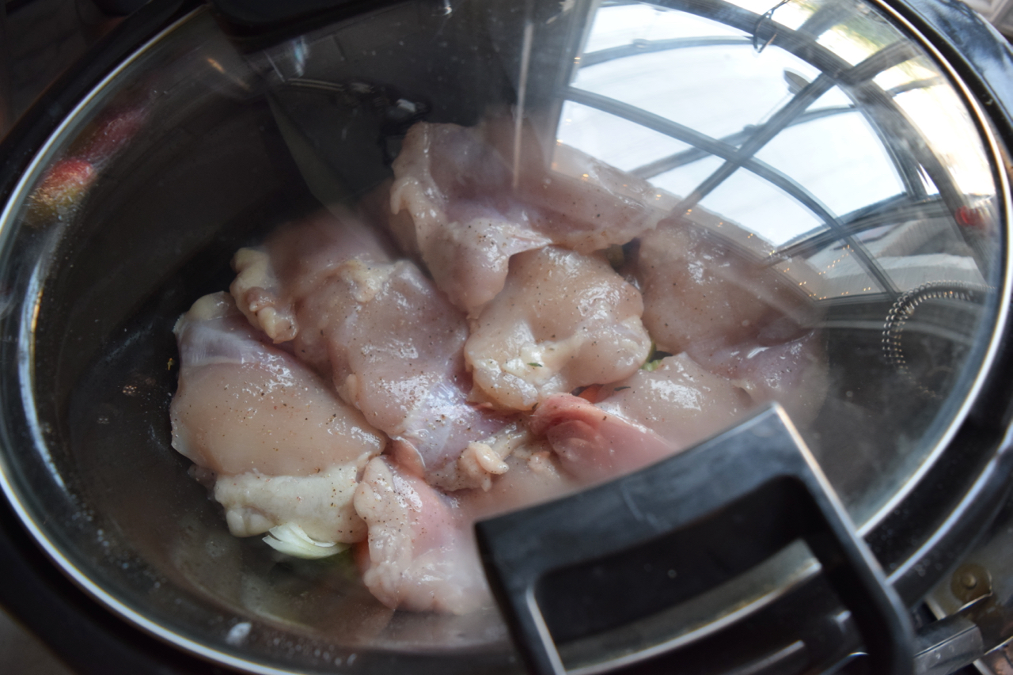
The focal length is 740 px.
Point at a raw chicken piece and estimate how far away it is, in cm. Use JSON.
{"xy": [506, 208], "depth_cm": 27.5}
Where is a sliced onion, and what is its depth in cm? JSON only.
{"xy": [300, 542], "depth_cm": 25.6}
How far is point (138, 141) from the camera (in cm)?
25.6
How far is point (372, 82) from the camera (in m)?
0.263
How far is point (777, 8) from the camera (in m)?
0.266
